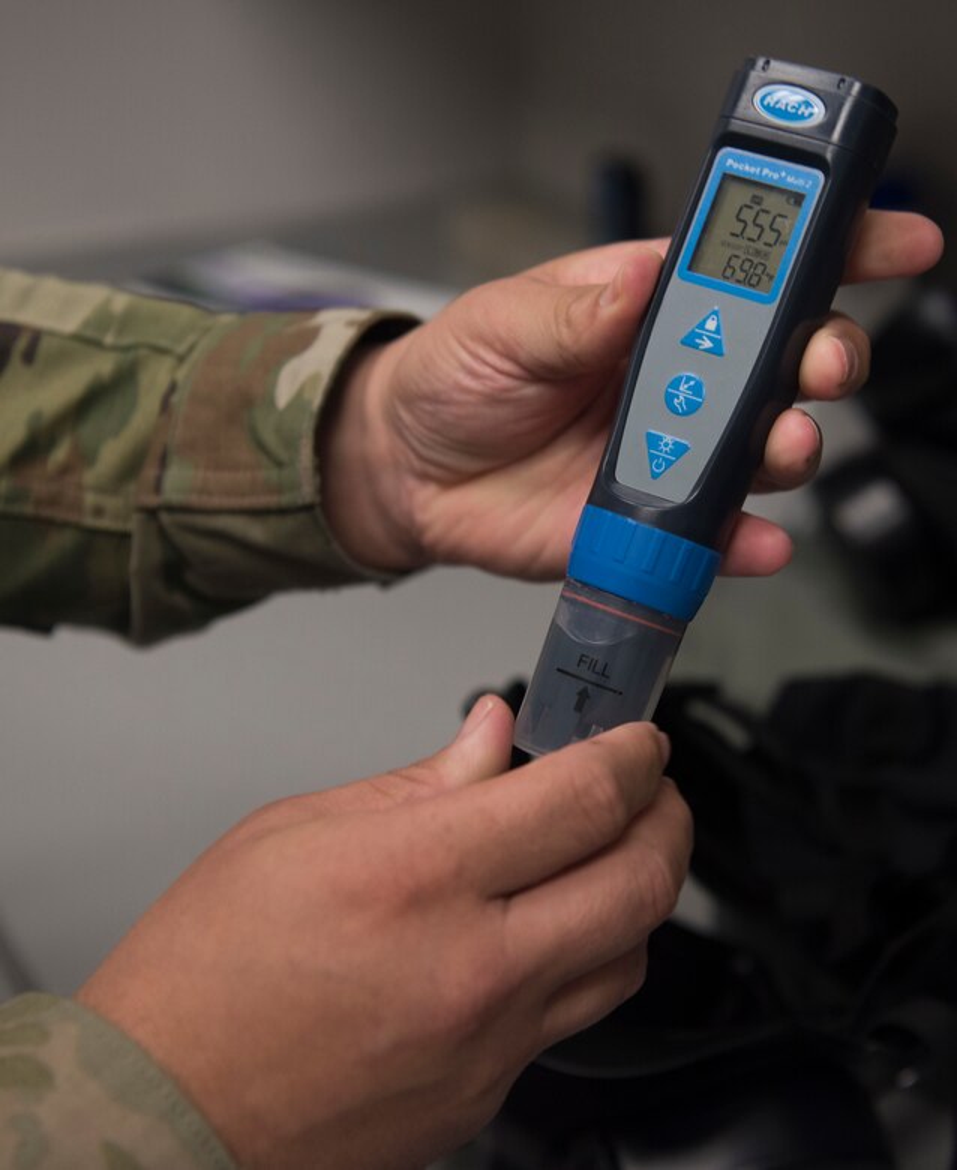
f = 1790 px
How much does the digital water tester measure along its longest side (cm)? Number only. 18.3
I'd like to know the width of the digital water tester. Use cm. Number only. 3.9
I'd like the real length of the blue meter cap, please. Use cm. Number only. 3.6
